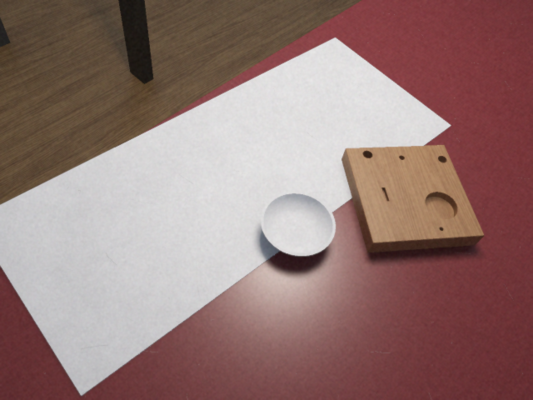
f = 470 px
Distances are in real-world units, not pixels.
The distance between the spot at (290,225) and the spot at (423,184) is 17 centimetres.
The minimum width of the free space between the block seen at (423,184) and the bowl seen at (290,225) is 4 centimetres.
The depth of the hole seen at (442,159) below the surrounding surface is 1 centimetre.
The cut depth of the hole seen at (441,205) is 1 centimetre.
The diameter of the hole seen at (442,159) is 1 centimetre.
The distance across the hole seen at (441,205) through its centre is 4 centimetres.
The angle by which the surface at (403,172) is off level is 0°.
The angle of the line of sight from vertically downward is 35°.
